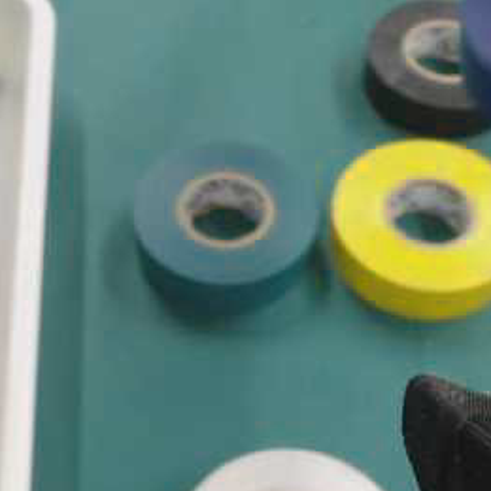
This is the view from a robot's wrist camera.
In the real world, how wide is the teal roll near (225,214) in m?
~0.069 metres
Checking: how far is the teal roll near (225,214) from the yellow roll near (403,182) in m?
~0.071 metres
Estimate the camera's range to the teal roll near (225,214). (Unit: m)
~0.487 metres
